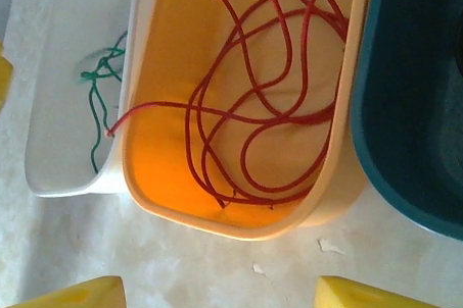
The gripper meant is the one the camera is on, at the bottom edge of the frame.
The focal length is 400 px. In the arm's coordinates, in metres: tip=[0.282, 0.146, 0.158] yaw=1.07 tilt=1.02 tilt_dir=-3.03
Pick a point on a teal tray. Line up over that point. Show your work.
Teal tray: pixel (421, 150)
Going straight down, the gripper lands at: (422, 286)
Offset right in the image ≈ 0.013 m
Offset up in the image ≈ 0.064 m
Image right, in the arm's axes = (cos(yaw), sin(yaw)) = (cos(1.07), sin(1.07)) = (0.480, 0.877)
Image up, in the arm's axes = (-sin(yaw), cos(yaw)) = (-0.877, 0.480)
Move = offset right × image right + offset up × image up = 0.013 × (0.480, 0.877) + 0.064 × (-0.877, 0.480) = (-0.050, 0.042) m
New position = tip + move = (0.282, 0.146) + (-0.050, 0.042) = (0.232, 0.188) m
Length of the move = √((-0.050)² + 0.042²) = 0.065 m
Lined up to begin with (within 0.02 m)? 0.065 ≥ 0.02, so no
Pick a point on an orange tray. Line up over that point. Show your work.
Orange tray: pixel (157, 172)
Going straight down, the gripper lands at: (422, 286)
Offset right in the image ≈ -0.148 m
Offset up in the image ≈ 0.075 m
Image right, in the arm's axes = (cos(yaw), sin(yaw)) = (cos(1.07), sin(1.07)) = (0.480, 0.877)
Image up, in the arm's axes = (-sin(yaw), cos(yaw)) = (-0.877, 0.480)
Move = offset right × image right + offset up × image up = -0.148 × (0.480, 0.877) + 0.075 × (-0.877, 0.480) = (-0.137, -0.094) m
New position = tip + move = (0.282, 0.146) + (-0.137, -0.094) = (0.145, 0.052) m
Length of the move = √((-0.137)² + (-0.094)²) = 0.166 m
Lined up to begin with (within 0.02 m)? 0.166 ≥ 0.02, so no
